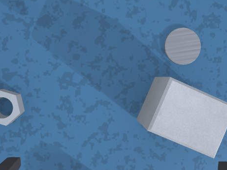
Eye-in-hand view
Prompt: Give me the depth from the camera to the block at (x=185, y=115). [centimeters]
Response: 13.0 centimeters

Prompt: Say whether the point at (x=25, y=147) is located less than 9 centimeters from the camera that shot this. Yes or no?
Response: no

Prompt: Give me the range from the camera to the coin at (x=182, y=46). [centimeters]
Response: 16.3 centimeters

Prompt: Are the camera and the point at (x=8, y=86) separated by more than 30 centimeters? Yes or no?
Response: no

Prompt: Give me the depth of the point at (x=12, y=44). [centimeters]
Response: 15.6 centimeters

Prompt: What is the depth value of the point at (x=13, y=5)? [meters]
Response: 0.155 meters

